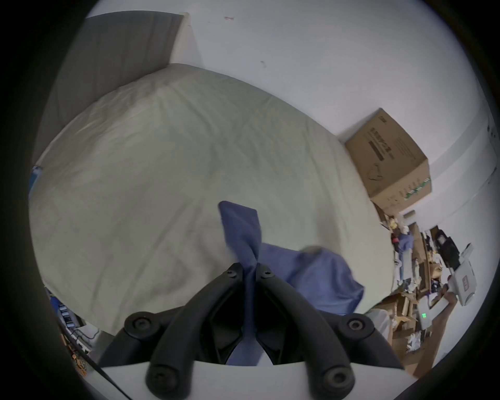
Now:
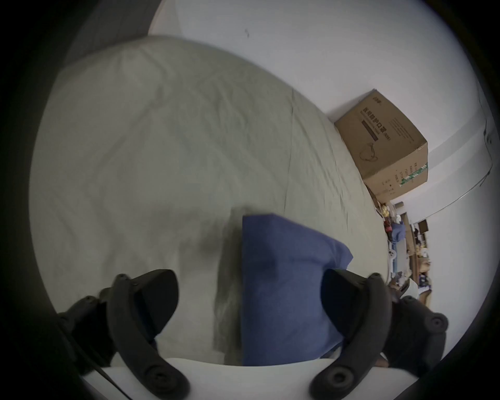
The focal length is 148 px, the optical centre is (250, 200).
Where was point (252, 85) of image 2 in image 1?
[275, 127]
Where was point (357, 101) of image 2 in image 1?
[364, 120]
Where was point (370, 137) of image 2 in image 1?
[376, 157]
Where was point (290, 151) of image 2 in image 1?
[307, 192]
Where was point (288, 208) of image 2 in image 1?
[305, 237]
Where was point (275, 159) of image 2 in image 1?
[297, 203]
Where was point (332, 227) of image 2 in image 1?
[336, 246]
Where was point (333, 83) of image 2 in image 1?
[342, 106]
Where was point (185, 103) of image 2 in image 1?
[235, 164]
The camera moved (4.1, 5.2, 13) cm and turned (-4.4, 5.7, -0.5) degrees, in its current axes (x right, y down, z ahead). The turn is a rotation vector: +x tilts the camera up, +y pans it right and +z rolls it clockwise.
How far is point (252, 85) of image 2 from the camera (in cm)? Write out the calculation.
Match in image 1: (275, 127)
Lens distortion: too large to triangulate
Depth by eye ≈ 38.7 cm
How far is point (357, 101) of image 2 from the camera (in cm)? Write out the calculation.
Match in image 1: (364, 120)
Lens distortion: too large to triangulate
Depth by eye ≈ 77.3 cm
